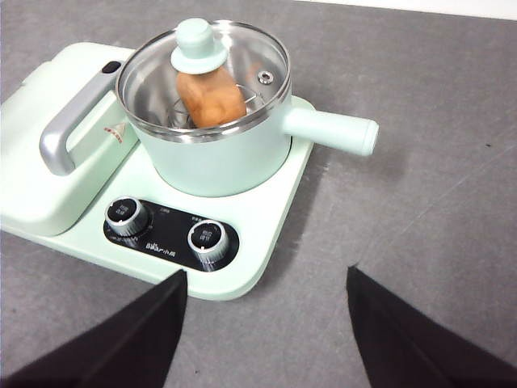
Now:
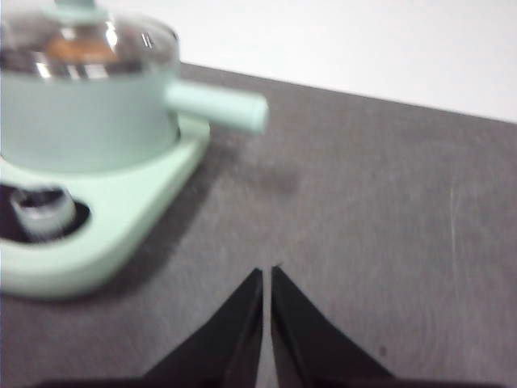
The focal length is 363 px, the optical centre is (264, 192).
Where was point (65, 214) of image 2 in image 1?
[223, 244]
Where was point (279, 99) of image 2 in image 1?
[385, 39]
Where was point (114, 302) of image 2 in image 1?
[260, 294]
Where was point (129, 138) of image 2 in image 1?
[257, 166]
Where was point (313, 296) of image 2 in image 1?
[417, 292]
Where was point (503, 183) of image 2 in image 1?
out of view
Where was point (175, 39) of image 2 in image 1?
[289, 64]
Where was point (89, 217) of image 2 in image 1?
[238, 241]
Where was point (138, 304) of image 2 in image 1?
[277, 296]
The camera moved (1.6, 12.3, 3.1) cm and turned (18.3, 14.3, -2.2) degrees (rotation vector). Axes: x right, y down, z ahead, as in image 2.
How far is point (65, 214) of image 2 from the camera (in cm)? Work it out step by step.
Same point in image 1: (223, 244)
Lens distortion: small
With the camera's turn undone = (223, 244) rotated by (-18.3, -14.3, 2.2) degrees = (111, 378)
Shift in y = 378 - 214 = 164 px
Pixels from centre = 378 - 192 = 186 px
Depth = (focal length * move down - pixels from centre * move ahead) / shift = (363 * 12.3 - 186 * 3.1) / 164 = (4464.9 - 576.6) / 164 = 3888.3 / 164 = 23.7 cm
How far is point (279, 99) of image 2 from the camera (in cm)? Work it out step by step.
Same point in image 1: (385, 39)
Lens distortion: small
With the camera's turn undone = (385, 39) rotated by (-18.3, -14.3, 2.2) degrees = (288, 170)
Shift in y = 170 - 99 = 71 px
Pixels from centre = 170 - 192 = -22 px
Depth = (focal length * move down - pixels from centre * move ahead) / shift = (363 * 12.3 - (-22) * 3.1) / 71 = (4464.9 - (-68.2)) / 71 = 4533.1 / 71 = 63.8 cm
